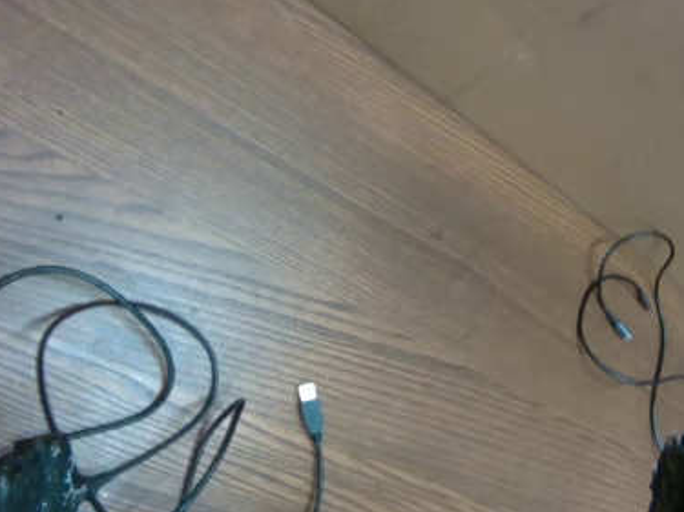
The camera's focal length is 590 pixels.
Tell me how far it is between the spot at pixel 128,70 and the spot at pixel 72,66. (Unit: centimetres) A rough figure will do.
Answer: 4 centimetres
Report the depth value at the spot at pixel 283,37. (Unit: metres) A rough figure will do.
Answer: 0.55 metres
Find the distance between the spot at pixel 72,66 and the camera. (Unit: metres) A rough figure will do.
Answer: 0.45 metres
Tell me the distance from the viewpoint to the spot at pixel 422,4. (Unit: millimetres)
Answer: 539 millimetres
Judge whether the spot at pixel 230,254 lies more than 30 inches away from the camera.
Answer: no
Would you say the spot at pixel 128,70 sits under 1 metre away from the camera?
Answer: yes
